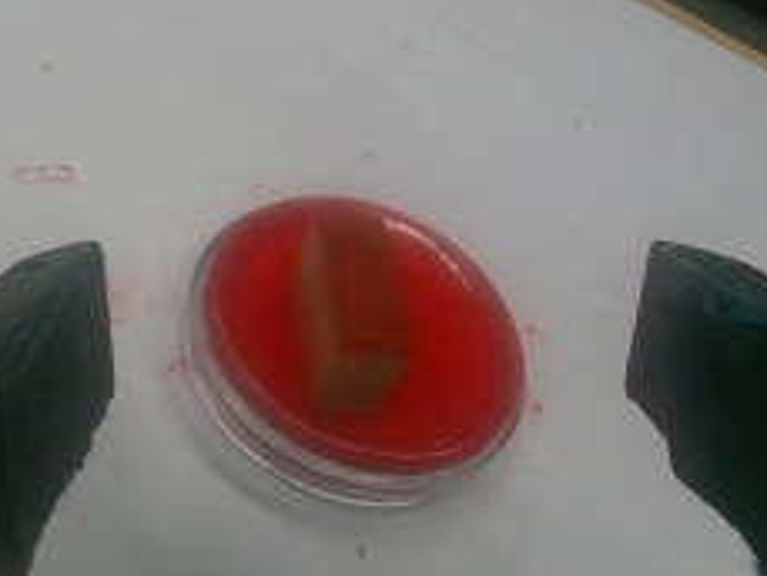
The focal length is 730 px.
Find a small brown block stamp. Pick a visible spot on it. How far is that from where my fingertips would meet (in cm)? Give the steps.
Where the fingertips would meet: pixel (371, 306), depth ≈ 11.2 cm
Small brown block stamp: pixel (353, 306), depth ≈ 13.7 cm
Forward = object depth - fingertip depth = 13.7 - 11.2 = 2.5 cm
Right of the fingertips ≈ -0.1 cm
Down from the fingertips ≈ 0.1 cm
Straight-line distance = √(forward² + right² + down²) = √(2.5² + (-0.1)² + 0.1²) = 2.5 cm
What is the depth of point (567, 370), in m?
0.196
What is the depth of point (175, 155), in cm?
20.5
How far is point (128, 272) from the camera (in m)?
0.173
